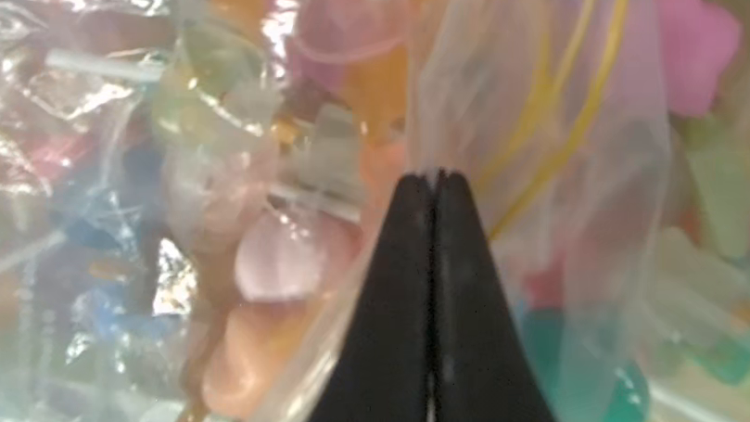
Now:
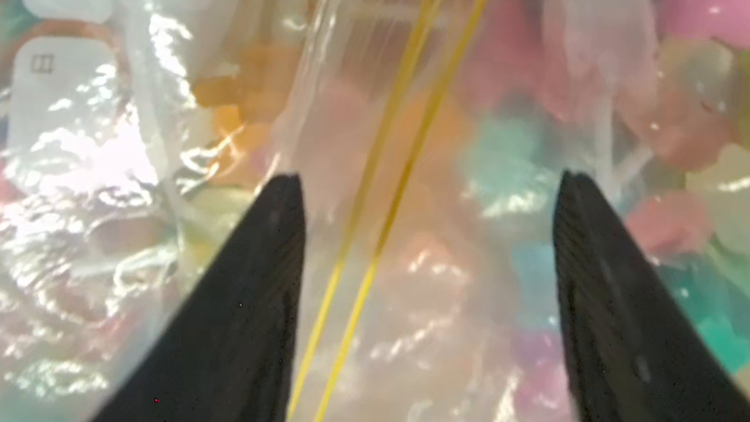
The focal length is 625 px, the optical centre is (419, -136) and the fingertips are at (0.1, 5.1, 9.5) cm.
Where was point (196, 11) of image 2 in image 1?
out of view
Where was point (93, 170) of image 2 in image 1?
out of view
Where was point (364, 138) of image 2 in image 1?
[389, 3]
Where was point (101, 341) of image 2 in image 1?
[63, 141]
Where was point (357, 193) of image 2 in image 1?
[363, 62]
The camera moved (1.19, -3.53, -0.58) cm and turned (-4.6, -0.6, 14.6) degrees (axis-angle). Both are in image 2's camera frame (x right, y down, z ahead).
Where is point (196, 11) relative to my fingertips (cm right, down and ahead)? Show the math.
Same point in image 1: out of view, so can't triangulate
Depth by eye ≈ 11.3 cm
Right of the camera ≈ -4.1 cm
Down from the camera ≈ 2.5 cm
From the fingertips = (right, down, depth) - fingertips = (-4.1, 2.5, 11.3) - (0.1, 5.1, 9.5) = (-4.2, -2.6, 1.8) cm
Between the fingers? no
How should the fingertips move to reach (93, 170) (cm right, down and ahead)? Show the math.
Same point in image 1: out of view, so can't triangulate
Depth by eye ≈ 11.8 cm
Right of the camera ≈ -6.2 cm
Down from the camera ≈ 5.4 cm
From the fingertips = (right, down, depth) - fingertips = (-6.2, 5.4, 11.8) - (0.1, 5.1, 9.5) = (-6.3, 0.3, 2.3) cm
Between the fingers? no
